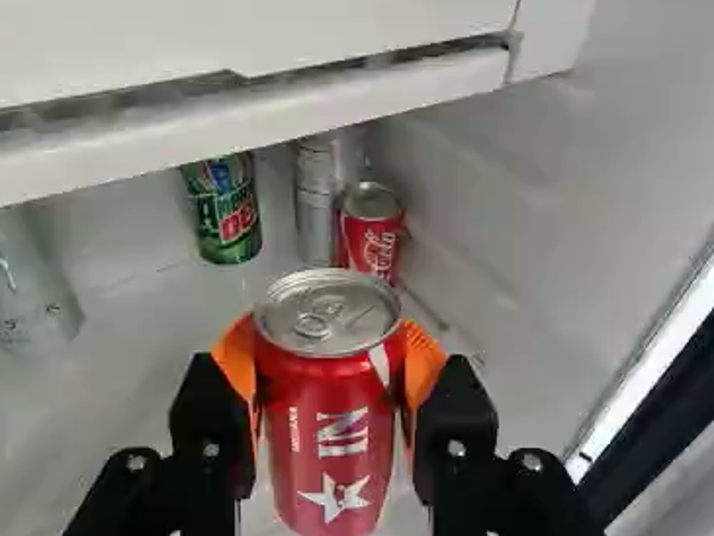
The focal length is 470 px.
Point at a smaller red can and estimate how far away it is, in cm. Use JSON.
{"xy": [372, 235], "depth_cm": 37.3}
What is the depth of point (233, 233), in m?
0.435
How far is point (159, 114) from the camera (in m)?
0.144
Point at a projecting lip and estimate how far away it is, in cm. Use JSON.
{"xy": [177, 147], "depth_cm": 15.3}
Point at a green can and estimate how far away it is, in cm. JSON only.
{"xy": [220, 208], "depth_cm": 41.5}
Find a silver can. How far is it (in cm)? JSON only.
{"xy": [2, 276], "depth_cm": 32.4}
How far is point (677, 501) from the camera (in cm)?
23.9
